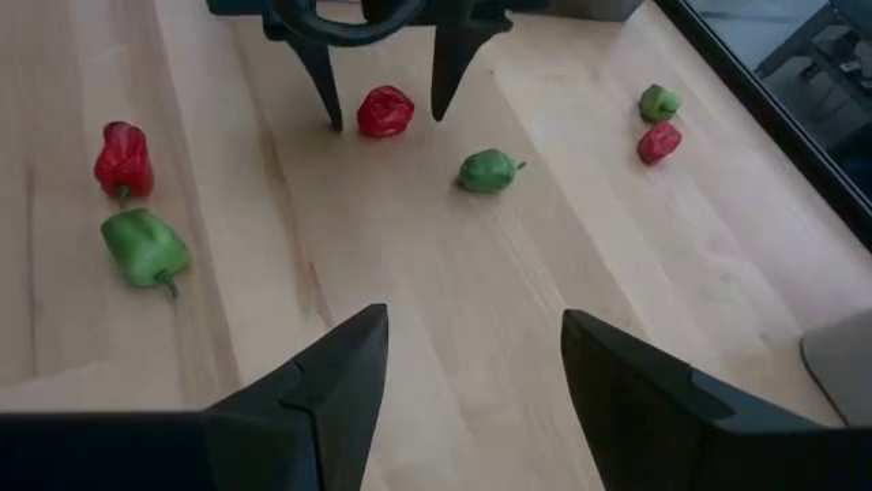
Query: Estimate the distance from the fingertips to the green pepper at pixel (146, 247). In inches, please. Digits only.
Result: 6.5
